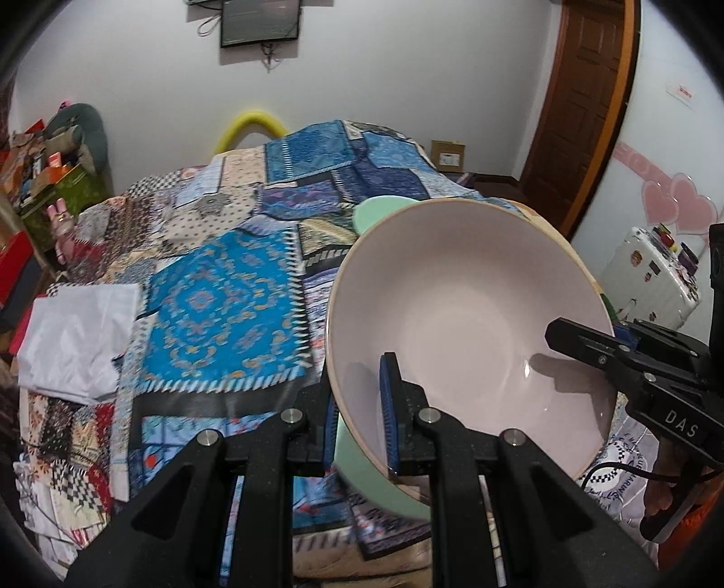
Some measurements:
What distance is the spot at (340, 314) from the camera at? about 4.4 inches
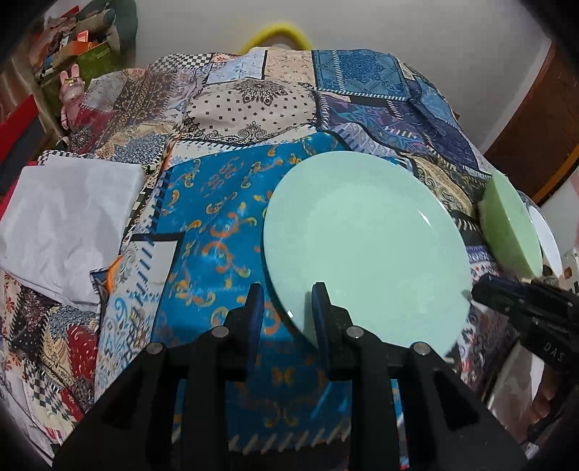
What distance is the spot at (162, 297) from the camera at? about 4.9 inches
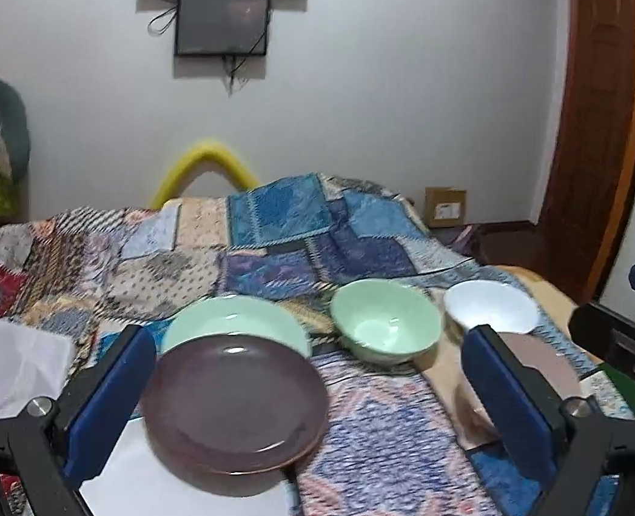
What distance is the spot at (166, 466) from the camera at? about 11.7 inches
